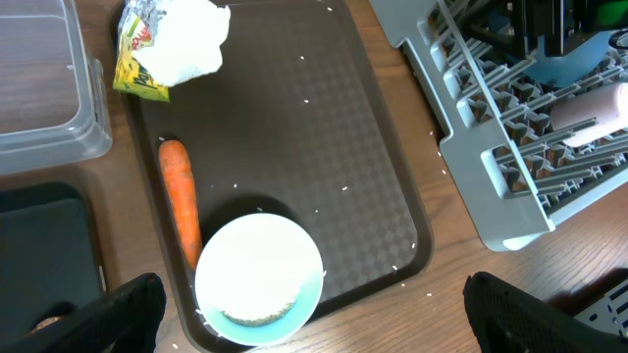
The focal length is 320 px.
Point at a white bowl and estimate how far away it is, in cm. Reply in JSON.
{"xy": [260, 238], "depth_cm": 32.6}
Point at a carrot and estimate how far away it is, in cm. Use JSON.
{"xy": [175, 165], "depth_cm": 31.8}
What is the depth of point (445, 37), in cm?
39.1
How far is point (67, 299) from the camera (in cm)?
28.9
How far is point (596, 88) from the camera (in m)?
0.46
